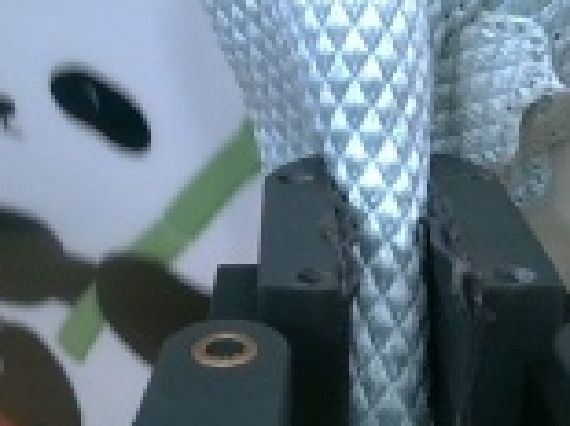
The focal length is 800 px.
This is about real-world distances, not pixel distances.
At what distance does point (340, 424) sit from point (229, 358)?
0.02 meters

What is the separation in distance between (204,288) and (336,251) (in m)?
0.08

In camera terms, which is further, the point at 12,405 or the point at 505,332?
the point at 12,405

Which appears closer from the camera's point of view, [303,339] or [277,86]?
[303,339]

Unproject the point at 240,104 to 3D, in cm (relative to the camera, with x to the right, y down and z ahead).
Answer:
(-0.7, -1.7, 12.2)

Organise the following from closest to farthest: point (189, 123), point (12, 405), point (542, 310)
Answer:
1. point (542, 310)
2. point (189, 123)
3. point (12, 405)

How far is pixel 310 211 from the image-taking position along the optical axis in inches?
3.45

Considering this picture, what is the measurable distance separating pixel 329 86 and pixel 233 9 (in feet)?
0.05

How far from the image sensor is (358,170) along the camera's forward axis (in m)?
0.09

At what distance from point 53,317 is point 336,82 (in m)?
0.12

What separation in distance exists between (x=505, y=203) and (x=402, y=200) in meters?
0.01

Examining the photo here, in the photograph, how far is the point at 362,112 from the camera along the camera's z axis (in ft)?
0.30

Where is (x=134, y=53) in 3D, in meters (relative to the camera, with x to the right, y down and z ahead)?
(-0.025, -0.027, 0.133)

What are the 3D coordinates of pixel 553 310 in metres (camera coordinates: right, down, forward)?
(0.025, 0.009, 0.074)

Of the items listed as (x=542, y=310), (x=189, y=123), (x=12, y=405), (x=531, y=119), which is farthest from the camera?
(x=12, y=405)

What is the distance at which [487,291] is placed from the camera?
2.92 inches

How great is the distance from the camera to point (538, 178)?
10.0cm

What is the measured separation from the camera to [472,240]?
81 mm

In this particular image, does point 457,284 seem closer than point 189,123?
Yes

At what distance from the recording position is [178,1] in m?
0.12

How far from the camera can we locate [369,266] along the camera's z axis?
91 millimetres

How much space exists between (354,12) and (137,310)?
0.10 meters

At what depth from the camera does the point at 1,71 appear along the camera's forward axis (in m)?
0.15
